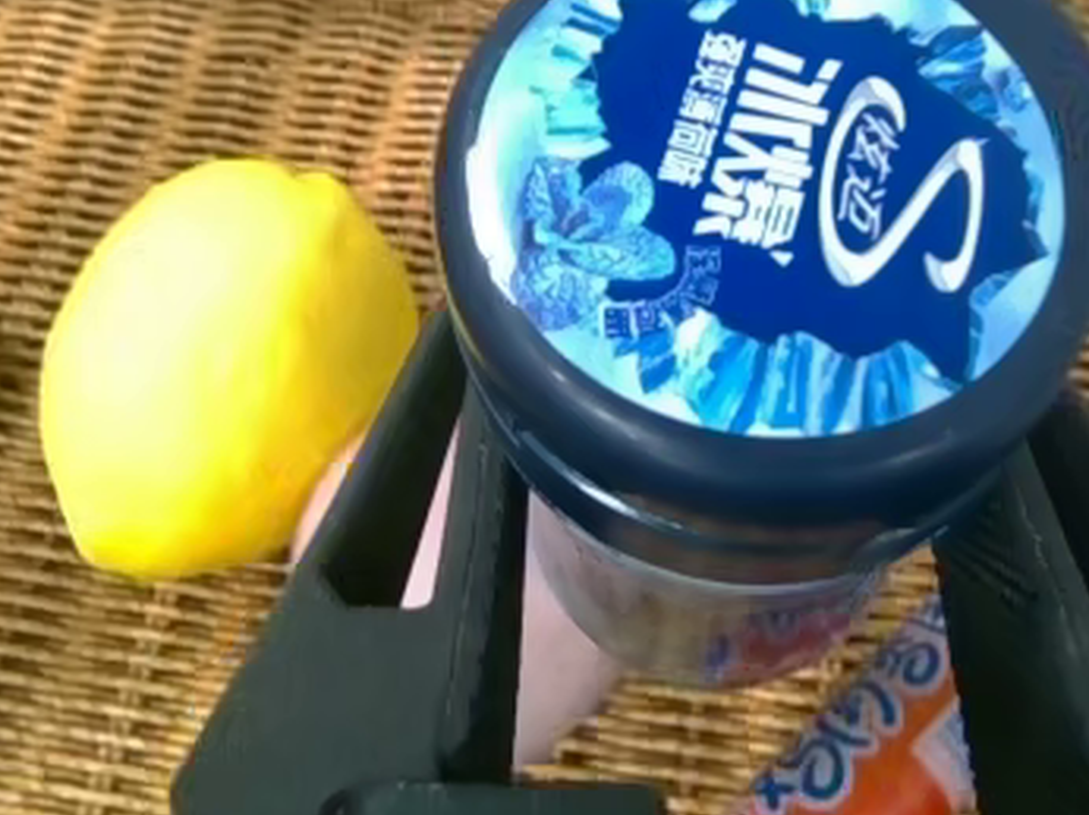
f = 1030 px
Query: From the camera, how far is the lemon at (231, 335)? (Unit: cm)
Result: 18.2 cm
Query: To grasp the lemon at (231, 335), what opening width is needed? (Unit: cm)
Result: 5.7 cm
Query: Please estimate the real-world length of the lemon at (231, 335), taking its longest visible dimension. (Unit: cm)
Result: 8.4 cm
